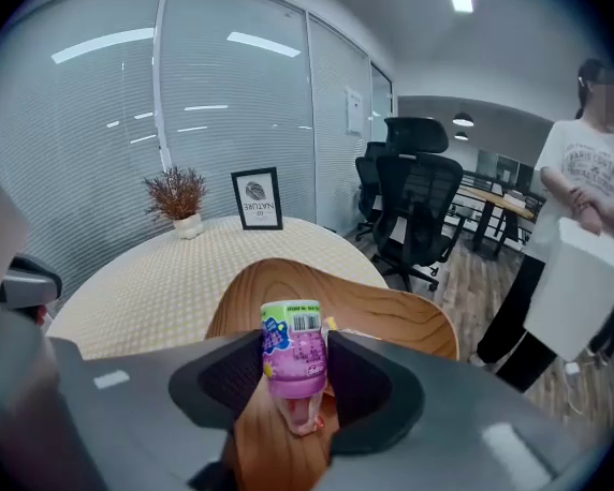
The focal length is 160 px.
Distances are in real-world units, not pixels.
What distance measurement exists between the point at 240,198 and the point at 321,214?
1157mm

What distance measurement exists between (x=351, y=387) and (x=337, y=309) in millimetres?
146

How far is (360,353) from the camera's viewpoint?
2.48 inches

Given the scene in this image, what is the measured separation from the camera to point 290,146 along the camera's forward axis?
109.8cm

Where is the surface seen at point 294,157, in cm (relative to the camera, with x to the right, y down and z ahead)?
(-9.0, -67.9, 115.8)

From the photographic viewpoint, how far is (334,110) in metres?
1.254

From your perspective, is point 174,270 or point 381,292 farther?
point 174,270

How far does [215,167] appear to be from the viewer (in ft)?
2.621

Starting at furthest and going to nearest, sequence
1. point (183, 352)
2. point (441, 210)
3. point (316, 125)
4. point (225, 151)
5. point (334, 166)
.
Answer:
1. point (334, 166)
2. point (316, 125)
3. point (225, 151)
4. point (441, 210)
5. point (183, 352)

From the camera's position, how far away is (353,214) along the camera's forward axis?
6.762 ft

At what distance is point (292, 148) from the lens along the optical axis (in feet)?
3.659

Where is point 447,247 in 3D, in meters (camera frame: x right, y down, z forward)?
(0.929, 0.001, 0.891)

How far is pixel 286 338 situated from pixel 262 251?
36.0cm

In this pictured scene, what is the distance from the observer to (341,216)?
187.2cm

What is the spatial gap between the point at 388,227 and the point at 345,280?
97.7 cm

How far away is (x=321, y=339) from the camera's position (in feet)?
0.295

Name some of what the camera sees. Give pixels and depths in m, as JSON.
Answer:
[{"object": "small pink bottle", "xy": [295, 359], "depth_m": 0.078}]

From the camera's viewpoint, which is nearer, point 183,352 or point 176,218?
point 183,352
